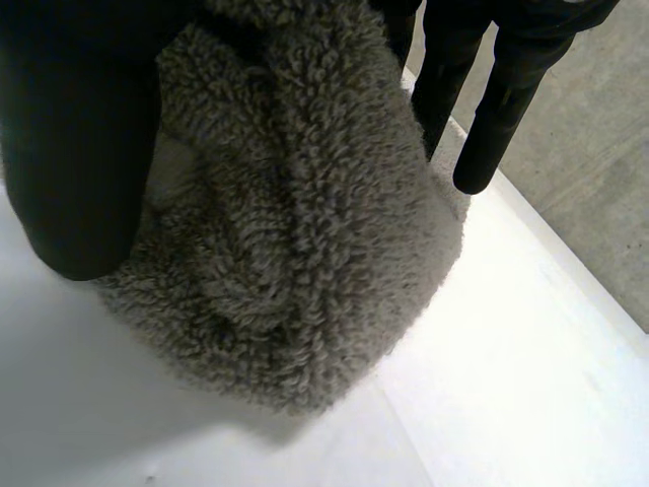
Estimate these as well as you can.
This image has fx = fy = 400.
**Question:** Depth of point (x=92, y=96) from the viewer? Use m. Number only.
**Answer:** 0.062

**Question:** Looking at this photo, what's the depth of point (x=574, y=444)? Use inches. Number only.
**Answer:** 7.4

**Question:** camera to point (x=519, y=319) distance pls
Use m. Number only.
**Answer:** 0.247

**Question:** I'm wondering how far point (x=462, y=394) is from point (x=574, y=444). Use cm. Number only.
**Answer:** 7.6

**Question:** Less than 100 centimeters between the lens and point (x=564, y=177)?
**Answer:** Yes

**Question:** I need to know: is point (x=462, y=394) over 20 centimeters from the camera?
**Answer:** No

